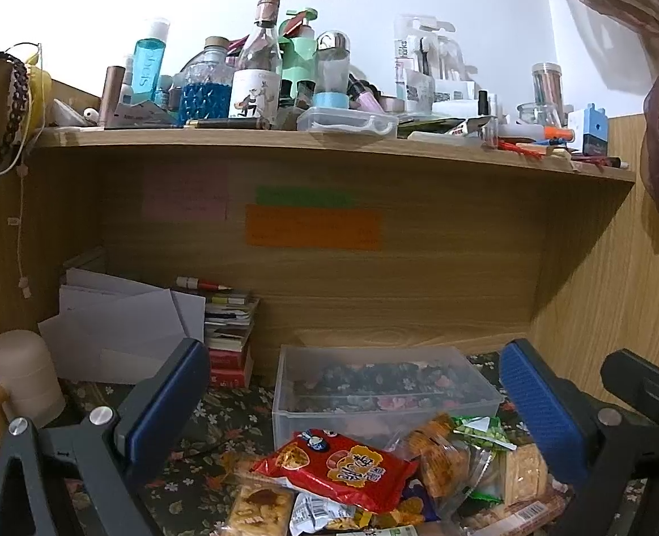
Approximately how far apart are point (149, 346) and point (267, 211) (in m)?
0.258

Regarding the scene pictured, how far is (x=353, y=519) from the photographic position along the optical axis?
203mm

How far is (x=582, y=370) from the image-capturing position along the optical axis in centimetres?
43.2

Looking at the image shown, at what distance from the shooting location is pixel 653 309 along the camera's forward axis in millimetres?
303

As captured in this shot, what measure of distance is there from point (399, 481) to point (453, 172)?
453 mm

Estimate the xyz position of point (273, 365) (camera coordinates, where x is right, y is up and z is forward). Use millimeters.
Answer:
(-94, -164, 569)

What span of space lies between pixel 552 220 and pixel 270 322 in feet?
1.693

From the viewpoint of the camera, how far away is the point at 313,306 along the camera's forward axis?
55.3 cm

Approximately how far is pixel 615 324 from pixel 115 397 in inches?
26.12

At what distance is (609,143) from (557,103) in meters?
0.116

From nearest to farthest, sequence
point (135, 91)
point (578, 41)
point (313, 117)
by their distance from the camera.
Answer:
point (313, 117)
point (135, 91)
point (578, 41)

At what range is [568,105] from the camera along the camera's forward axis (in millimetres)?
494

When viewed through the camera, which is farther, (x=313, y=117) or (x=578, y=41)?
(x=578, y=41)

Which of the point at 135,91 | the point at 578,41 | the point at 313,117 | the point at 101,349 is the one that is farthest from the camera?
the point at 578,41

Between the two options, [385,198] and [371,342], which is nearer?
[385,198]

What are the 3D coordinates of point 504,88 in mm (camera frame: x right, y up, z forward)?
(309, 320, 509)

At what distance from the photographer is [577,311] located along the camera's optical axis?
18.02 inches

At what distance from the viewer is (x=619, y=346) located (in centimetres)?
36.0

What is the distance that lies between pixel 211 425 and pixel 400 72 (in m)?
0.526

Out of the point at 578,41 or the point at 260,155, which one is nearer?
the point at 260,155

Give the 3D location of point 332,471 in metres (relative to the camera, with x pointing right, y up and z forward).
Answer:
(-0.001, -0.153, 0.232)

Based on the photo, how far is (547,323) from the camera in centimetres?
53.5

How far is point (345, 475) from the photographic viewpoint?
0.229 meters
